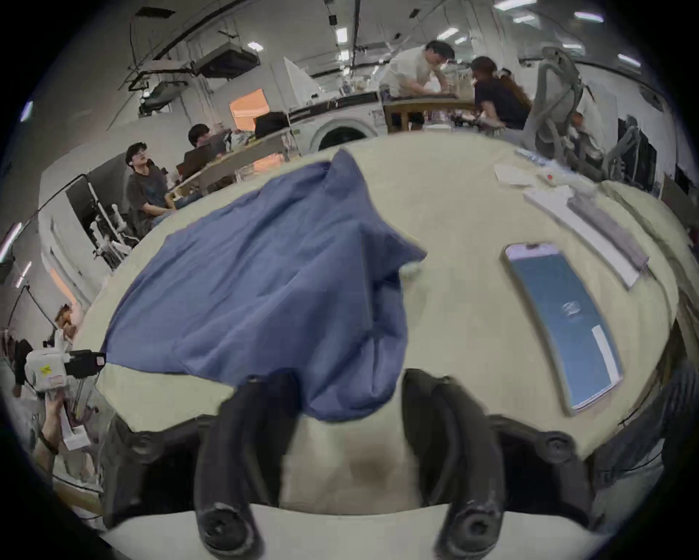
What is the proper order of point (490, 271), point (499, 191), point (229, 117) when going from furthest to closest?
point (229, 117)
point (499, 191)
point (490, 271)

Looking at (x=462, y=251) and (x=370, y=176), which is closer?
(x=462, y=251)

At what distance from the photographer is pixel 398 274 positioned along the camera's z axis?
0.16m

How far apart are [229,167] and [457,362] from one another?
1.56 metres

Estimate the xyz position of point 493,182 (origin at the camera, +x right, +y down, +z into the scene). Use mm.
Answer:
(238, -161, 263)

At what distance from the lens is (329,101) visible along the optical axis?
0.94 m

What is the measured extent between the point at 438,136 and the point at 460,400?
0.94 m

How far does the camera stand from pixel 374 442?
0.300ft

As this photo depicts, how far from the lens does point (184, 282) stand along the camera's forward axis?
0.25 m

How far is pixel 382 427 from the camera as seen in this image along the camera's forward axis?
0.318ft

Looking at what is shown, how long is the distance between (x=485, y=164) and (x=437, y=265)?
1.177ft

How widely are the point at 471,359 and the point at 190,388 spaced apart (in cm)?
22.7

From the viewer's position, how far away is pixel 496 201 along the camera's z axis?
0.723ft

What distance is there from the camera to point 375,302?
0.14 m

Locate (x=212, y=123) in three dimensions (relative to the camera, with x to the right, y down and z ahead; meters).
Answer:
(-3.775, -4.311, 3.781)

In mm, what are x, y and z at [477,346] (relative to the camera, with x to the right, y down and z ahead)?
(83, 43, 112)

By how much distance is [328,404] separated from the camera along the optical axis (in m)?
0.11

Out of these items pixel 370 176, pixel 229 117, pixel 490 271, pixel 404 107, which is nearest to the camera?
pixel 490 271

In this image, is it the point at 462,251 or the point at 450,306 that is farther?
the point at 462,251

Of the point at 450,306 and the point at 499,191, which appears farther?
the point at 499,191

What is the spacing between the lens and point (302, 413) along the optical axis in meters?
0.11

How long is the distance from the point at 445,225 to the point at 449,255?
51 mm

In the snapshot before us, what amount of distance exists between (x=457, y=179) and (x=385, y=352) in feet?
1.04
